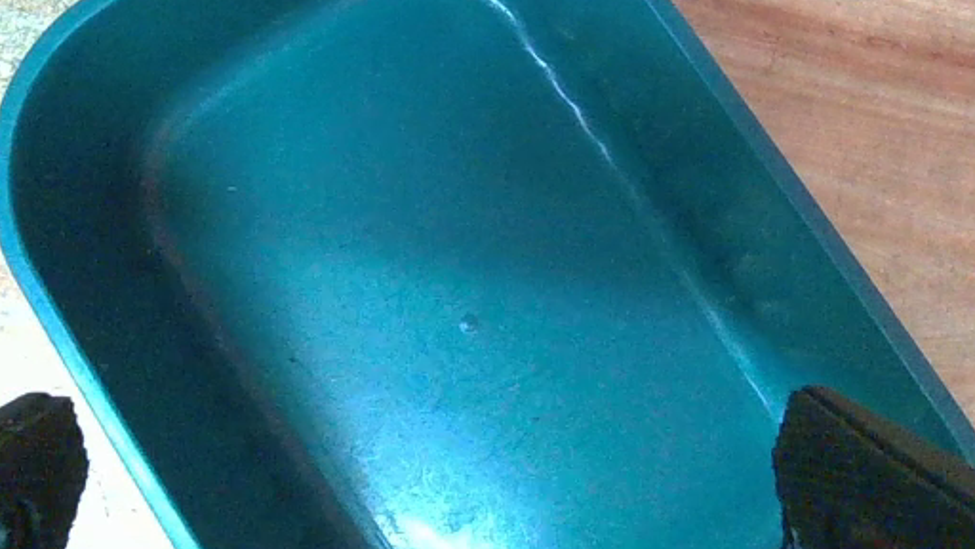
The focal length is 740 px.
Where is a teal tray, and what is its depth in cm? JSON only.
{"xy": [435, 286], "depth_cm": 23.2}
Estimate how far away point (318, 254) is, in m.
0.232
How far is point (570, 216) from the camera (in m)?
0.234
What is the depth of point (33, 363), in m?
0.232
